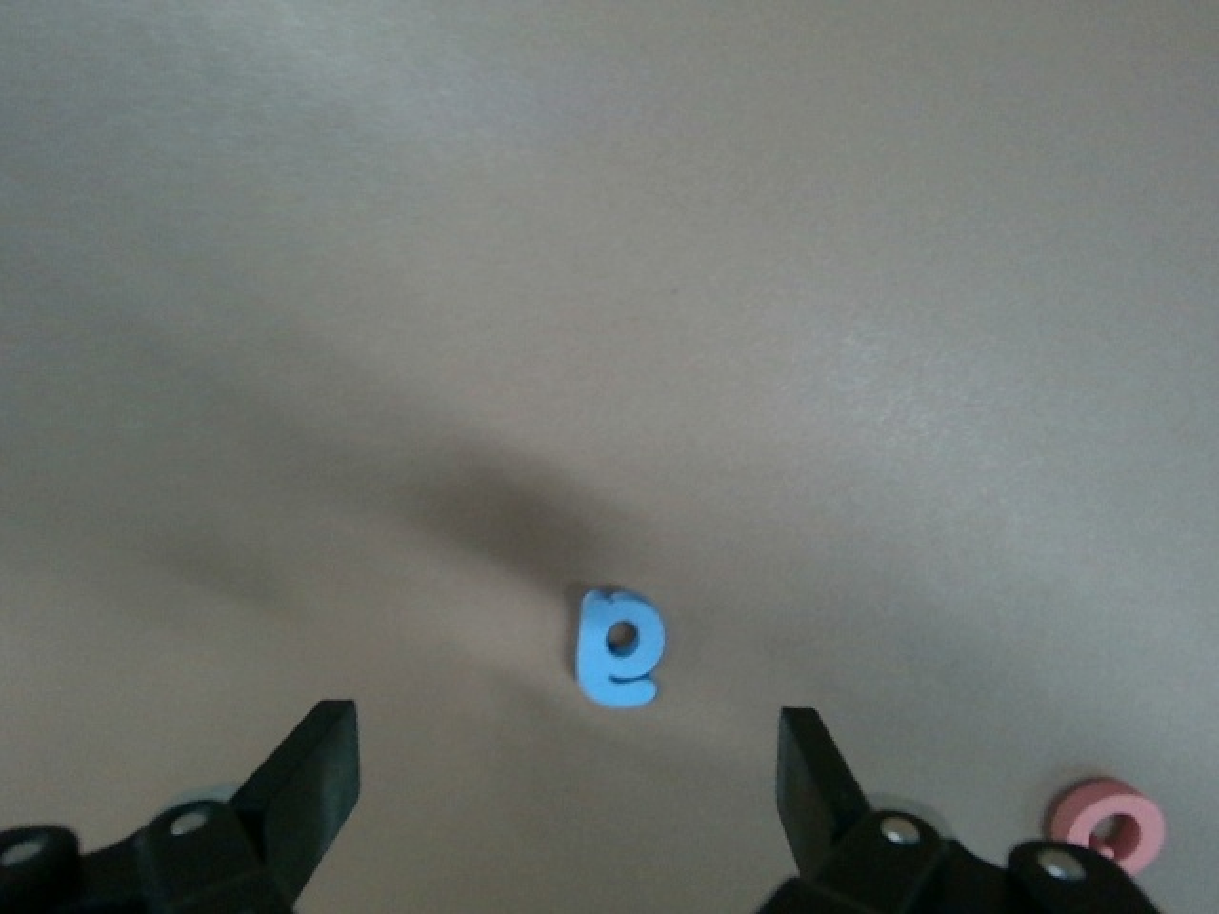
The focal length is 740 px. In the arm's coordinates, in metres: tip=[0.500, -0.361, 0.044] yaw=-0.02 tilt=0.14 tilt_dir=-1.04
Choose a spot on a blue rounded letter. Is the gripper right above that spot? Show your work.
Blue rounded letter: at (621, 646)
Spot straight below the gripper: (566, 643)
Error right in the image ~ 0.016 m
Error up in the image ~ -0.002 m
Image right, in the arm's axes = (cos(yaw), sin(yaw)) = (cos(-0.02), sin(-0.02)) = (1.000, -0.020)
Image up, in the arm's axes = (-sin(yaw), cos(yaw)) = (0.020, 1.000)
Move = error right * image right + error up * image up = 0.016 * (1.000, -0.020) + (-0.002) * (0.020, 1.000) = (0.016, -0.002) m
Target = tip + move = (0.500, -0.361) + (0.016, -0.002) = (0.516, -0.363) m
Length of the move = sqrt(0.016**2 + (-0.002)**2) = 0.016 m
Lined up (within 0.02 m)? 0.016 < 0.02, so yes
